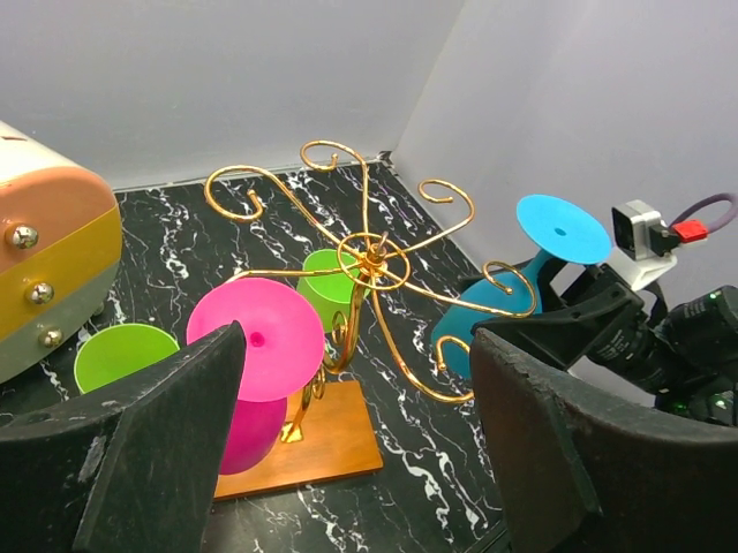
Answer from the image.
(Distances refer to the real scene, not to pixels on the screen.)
**Length of the straight line joining point [319, 350] and point [407, 327]?**
498mm.

**At what distance from the camera does point [98, 127] appear?**
663mm.

**Point [319, 350] or point [600, 404]: which one is nearer the camera?**
Point [600, 404].

**I want to know how far point [600, 404] is from point [457, 149].**
922mm.

**closer to camera: point [226, 245] or point [457, 149]?**
Point [226, 245].

